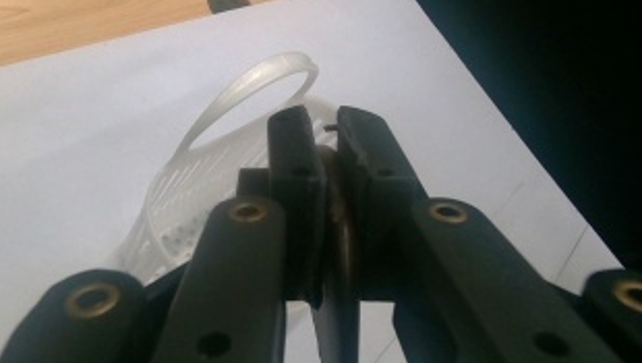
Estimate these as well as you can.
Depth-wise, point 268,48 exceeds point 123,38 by eight centimetres.
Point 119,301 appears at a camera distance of six centimetres.
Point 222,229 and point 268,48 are thirty-five centimetres apart.
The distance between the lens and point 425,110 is forty-eight centimetres.
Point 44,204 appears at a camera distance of twenty-five centimetres.
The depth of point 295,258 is nine centimetres.
